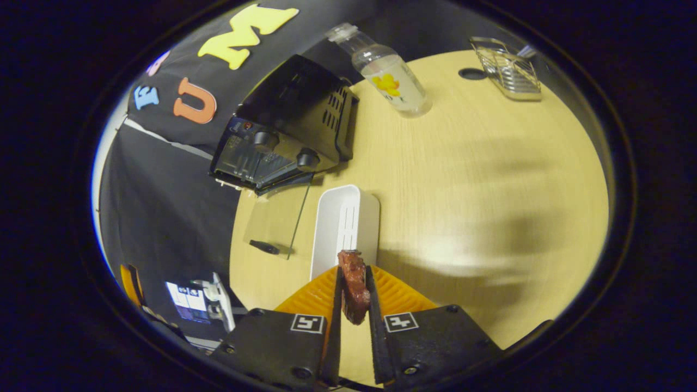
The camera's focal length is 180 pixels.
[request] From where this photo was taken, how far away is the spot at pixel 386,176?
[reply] Around 220 mm.
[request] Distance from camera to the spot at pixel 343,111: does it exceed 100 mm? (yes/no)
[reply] Yes.
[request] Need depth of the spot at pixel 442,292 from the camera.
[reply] The spot at pixel 442,292 sits about 127 mm away.
